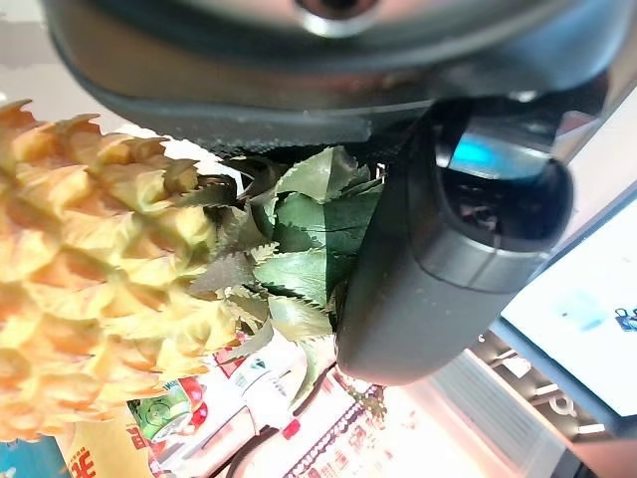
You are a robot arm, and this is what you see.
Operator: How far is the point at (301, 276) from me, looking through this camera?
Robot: about 0.082 m
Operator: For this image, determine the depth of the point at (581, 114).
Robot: about 0.055 m
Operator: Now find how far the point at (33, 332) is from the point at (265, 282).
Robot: about 0.062 m
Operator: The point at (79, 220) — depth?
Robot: about 0.084 m
